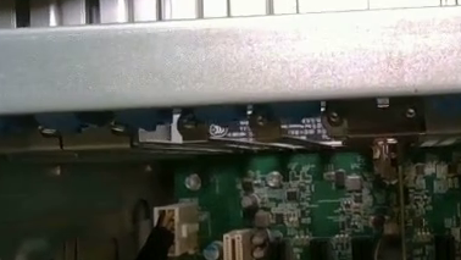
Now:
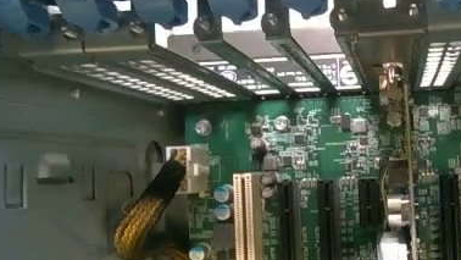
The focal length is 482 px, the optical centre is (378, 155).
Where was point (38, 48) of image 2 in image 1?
[12, 146]
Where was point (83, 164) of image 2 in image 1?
[64, 240]
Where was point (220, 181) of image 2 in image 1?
[210, 236]
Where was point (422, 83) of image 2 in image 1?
[419, 147]
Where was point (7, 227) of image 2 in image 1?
out of view
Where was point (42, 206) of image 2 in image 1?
out of view
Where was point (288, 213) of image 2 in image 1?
out of view
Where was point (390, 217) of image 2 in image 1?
out of view
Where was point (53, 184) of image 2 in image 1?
out of view
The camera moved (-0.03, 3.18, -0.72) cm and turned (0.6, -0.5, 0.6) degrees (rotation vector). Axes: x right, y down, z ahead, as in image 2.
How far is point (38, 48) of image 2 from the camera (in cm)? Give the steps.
Same point in image 1: (12, 146)
Lens distortion: too large to triangulate
Depth by eye ~ 14.3 cm
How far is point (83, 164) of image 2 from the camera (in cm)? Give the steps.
Same point in image 1: (64, 240)
Lens distortion: too large to triangulate
Depth by eye ~ 18.4 cm
